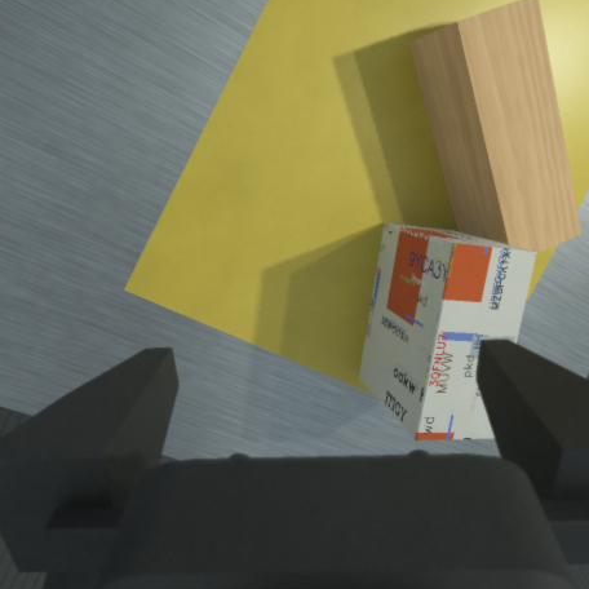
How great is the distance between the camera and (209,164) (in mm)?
322

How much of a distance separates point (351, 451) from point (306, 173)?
8.32 inches

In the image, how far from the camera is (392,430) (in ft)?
1.330

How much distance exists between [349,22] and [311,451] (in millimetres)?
297

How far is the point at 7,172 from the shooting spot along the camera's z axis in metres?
0.297

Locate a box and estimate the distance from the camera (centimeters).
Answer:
[439, 326], 28.4 centimeters

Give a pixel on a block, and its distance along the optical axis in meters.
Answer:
(499,127), 0.299 meters

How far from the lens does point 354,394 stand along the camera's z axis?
38.9cm

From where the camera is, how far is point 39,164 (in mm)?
300

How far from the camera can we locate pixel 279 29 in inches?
12.24

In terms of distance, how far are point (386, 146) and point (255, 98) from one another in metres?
0.094

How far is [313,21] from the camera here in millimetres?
314

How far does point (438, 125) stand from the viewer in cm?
34.1

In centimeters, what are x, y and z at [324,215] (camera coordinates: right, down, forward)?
(2.1, -5.3, 34.8)

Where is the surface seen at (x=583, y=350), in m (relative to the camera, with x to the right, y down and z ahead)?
(0.242, 0.047, 0.432)
